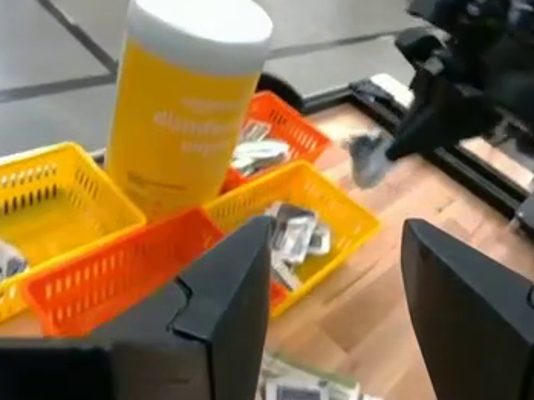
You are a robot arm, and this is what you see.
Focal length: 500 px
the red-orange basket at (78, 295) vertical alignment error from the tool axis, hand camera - Down: 160 mm.
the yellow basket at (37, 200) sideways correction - Left: 232 mm.
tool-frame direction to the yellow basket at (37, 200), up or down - Down.
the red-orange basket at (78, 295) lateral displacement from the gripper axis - Left: 165 mm.
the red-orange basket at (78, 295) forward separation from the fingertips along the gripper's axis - 207 mm.
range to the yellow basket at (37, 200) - 430 mm.
